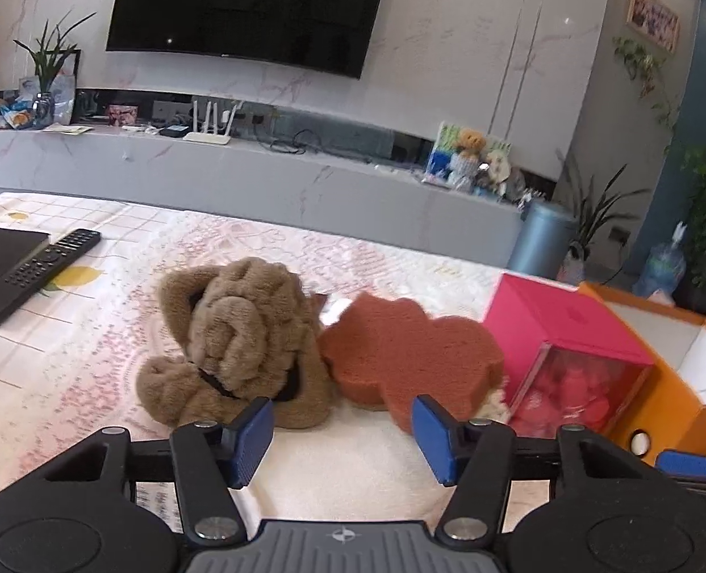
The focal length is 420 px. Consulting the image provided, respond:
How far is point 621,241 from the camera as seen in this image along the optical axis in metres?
2.26

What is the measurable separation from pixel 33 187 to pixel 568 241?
2504 millimetres

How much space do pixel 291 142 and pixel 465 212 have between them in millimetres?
858

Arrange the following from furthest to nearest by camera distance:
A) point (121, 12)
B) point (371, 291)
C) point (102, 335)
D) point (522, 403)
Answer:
point (121, 12), point (371, 291), point (102, 335), point (522, 403)

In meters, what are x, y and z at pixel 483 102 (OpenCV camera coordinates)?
(0.630, -0.897, 1.869)

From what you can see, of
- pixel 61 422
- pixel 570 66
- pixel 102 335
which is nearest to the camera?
pixel 61 422

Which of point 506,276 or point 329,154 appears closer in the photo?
point 506,276

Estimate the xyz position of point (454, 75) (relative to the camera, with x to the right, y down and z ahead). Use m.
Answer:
(0.478, -1.002, 1.805)

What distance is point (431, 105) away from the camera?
186.9 centimetres

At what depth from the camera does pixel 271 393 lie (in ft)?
0.82

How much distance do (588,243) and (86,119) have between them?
268.9 cm

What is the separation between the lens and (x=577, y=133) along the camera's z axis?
6.411 feet

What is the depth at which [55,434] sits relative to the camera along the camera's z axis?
0.741 ft

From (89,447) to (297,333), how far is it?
0.18m

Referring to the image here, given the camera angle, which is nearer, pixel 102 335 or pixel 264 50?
pixel 102 335

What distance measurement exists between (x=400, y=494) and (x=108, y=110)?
2177 mm

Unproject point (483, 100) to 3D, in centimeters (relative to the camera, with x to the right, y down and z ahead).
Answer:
(63.2, -90.7, 186.4)

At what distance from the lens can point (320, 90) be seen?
180.1cm

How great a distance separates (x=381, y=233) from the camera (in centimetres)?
187.9

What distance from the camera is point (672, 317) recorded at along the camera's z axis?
0.46 meters

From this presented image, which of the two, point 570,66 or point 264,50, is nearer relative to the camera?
point 264,50

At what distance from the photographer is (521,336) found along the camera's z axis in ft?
1.01

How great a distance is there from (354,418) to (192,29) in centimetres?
187.9
